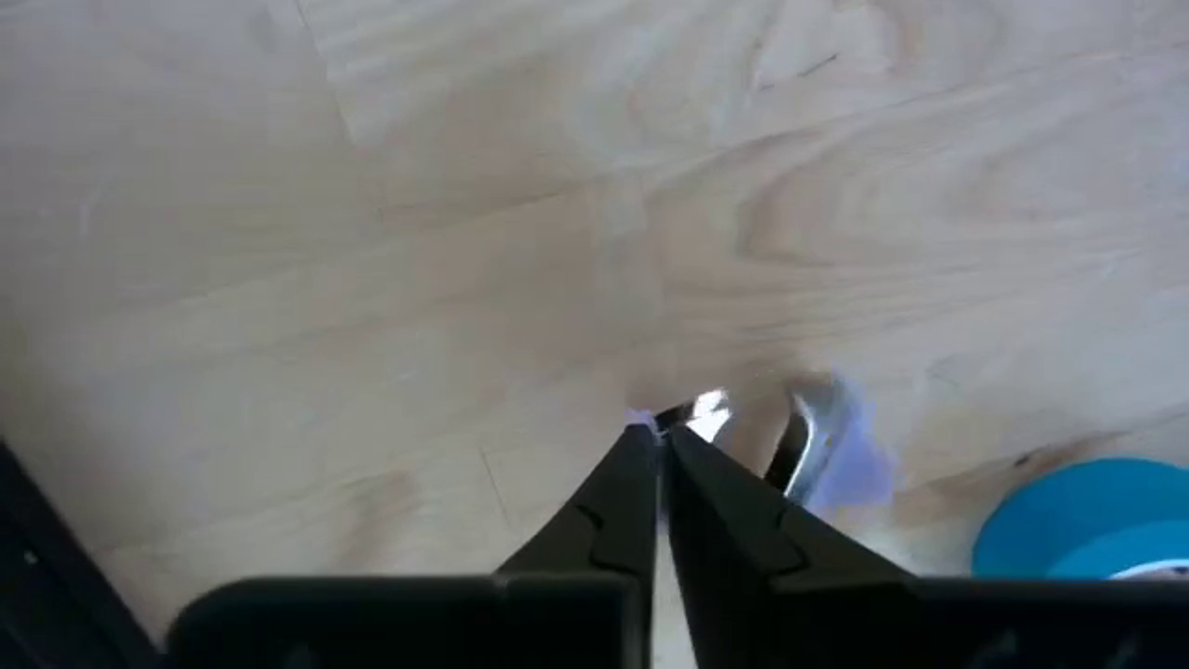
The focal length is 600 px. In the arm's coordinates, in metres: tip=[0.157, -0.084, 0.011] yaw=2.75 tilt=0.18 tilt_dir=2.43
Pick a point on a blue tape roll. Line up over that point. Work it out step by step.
Blue tape roll: pixel (1097, 521)
Spot straight below the gripper: (625, 381)
Error right in the image ≈ 0.108 m
Error up in the image ≈ -0.033 m
Image right, in the arm's axes = (cos(yaw), sin(yaw)) = (cos(2.75), sin(2.75)) = (-0.924, 0.382)
Image up, in the arm's axes = (-sin(yaw), cos(yaw)) = (-0.382, -0.924)
Move = error right · image right + error up · image up = 0.108 · (-0.924, 0.382) + (-0.033) · (-0.382, -0.924) = (-0.087, 0.072) m
Target = tip + move = (0.157, -0.084) + (-0.087, 0.072) = (0.070, -0.012) m
Length of the move = √((-0.087)² + 0.072²) = 0.113 m
Lined up before the move (within 0.02 m)? 0.113 ≥ 0.02, so no
